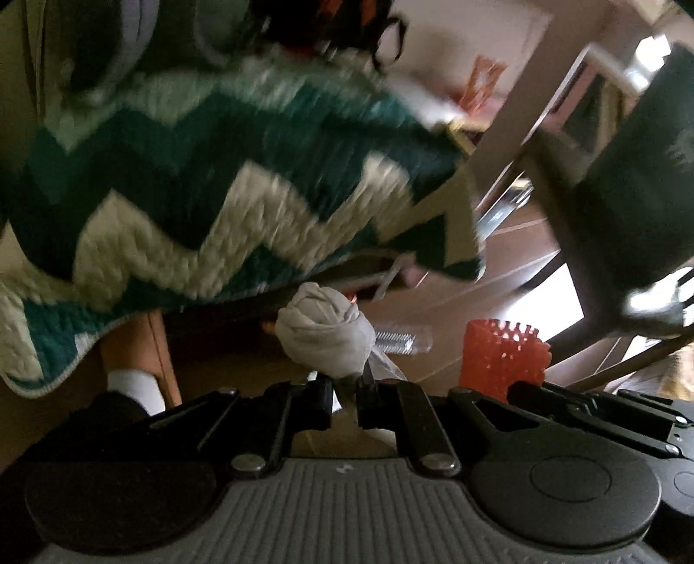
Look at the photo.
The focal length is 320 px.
Distance of point 601,215 from the lens? Give it in centimeters. Leave out the unit. 33.5
point 453,27 vs point 510,361, which is further away point 453,27
Could you estimate how far point 83,251 is from the camera? Give it in centimeters. Leave out the unit. 23.1
From the viewpoint of this shot, is point 112,306 under 22 centimeters away? True or false? false
Point 420,20 and point 112,158: which one is nearer to the camera? point 112,158
How far from point 453,27 is point 601,215? Give it in centimeters. Leave out the unit. 69.4
